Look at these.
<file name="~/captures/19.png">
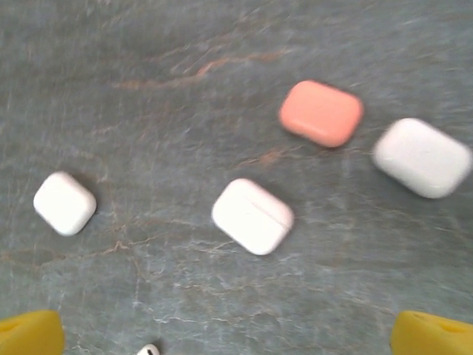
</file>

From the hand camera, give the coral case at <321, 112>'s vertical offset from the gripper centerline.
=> Target offset 2.1 cm up.
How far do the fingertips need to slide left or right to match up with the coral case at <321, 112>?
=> It's 7.5 cm right.
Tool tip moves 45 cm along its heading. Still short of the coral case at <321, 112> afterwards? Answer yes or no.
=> No.
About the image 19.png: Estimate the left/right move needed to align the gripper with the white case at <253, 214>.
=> Should be 2.1 cm right.
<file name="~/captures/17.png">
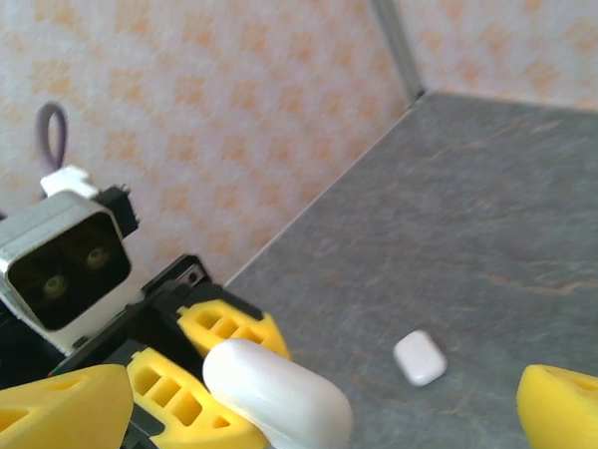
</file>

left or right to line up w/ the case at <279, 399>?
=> Left, that's it.
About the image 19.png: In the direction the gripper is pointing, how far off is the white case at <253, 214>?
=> 15.2 cm from the fingertips.
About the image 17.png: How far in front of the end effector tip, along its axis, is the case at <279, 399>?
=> Roughly 2.6 cm ahead of the tips.
